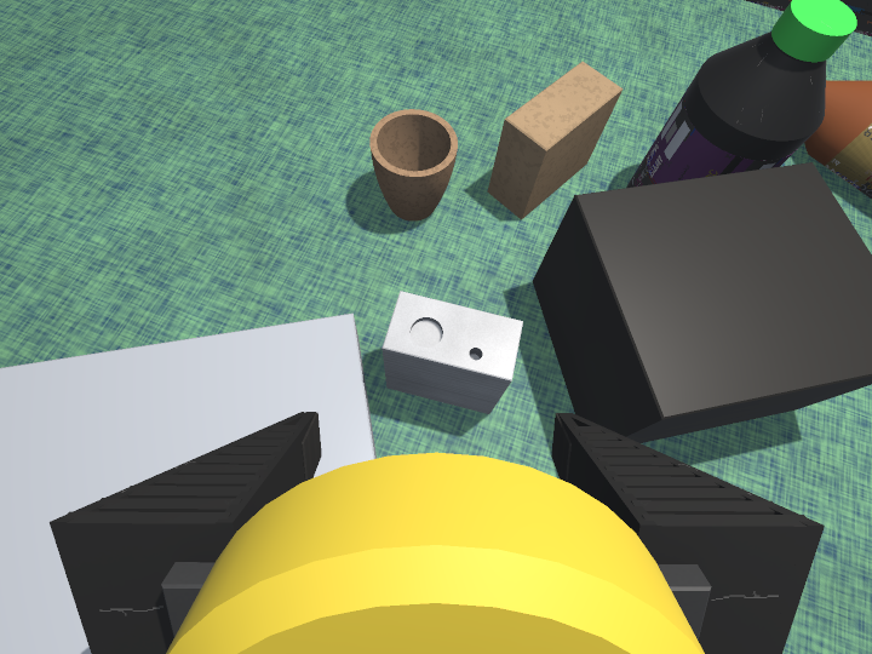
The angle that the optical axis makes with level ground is 66°.
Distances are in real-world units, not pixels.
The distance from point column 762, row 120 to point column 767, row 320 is 4.2 inches.
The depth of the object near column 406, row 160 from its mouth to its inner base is 1.9 inches.
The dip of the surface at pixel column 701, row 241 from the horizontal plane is 0°.
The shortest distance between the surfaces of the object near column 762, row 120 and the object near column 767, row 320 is 0.3 inches.
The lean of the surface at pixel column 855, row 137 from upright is 22°.
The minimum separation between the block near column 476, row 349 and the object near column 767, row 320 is 1.4 inches.
